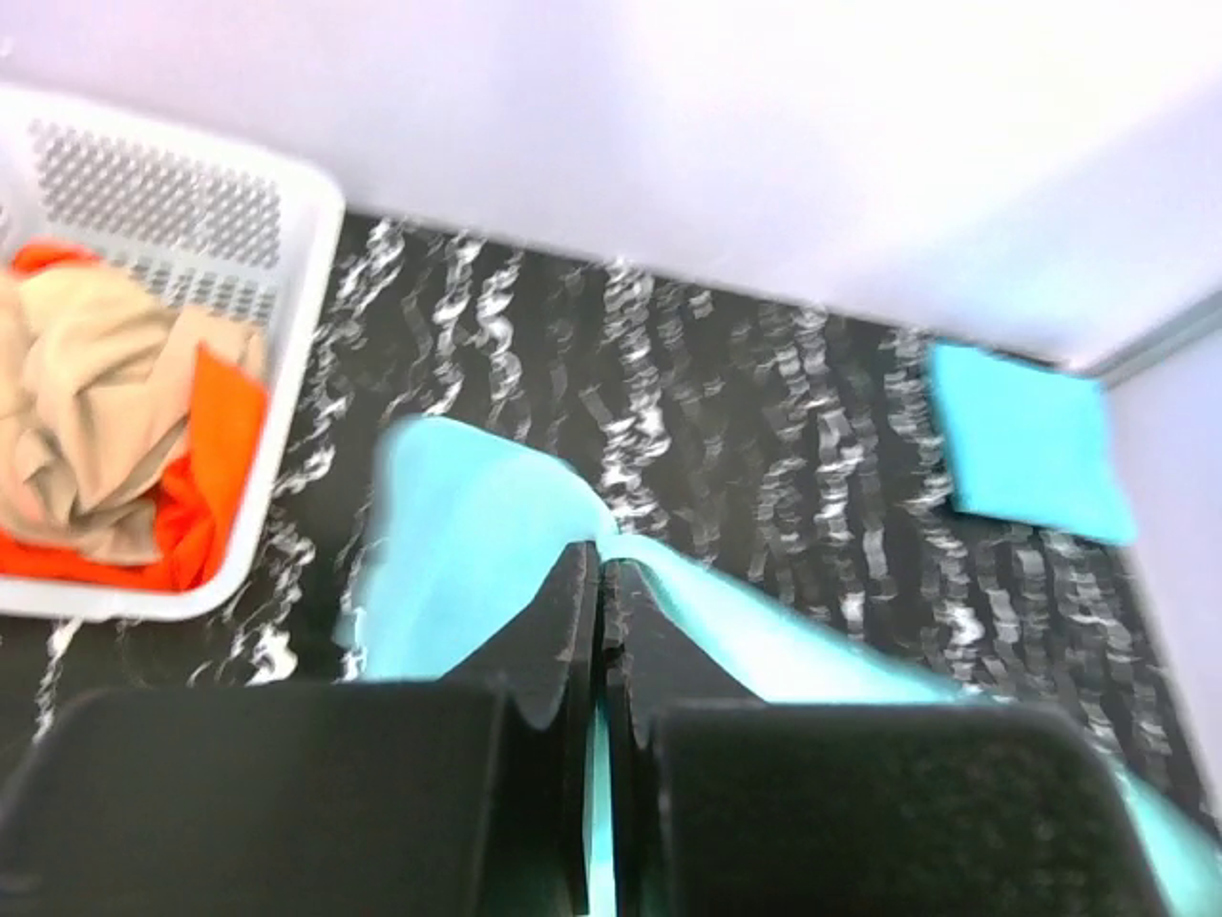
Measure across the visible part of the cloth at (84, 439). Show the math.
True size: about 18.1 cm
Endpoints: (39, 544), (149, 294)
Size in the image = sqrt((149 - 39)^2 + (544 - 294)^2) = 273 px
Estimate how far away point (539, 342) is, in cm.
68.8
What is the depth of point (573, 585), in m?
0.117
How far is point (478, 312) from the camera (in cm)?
68.0
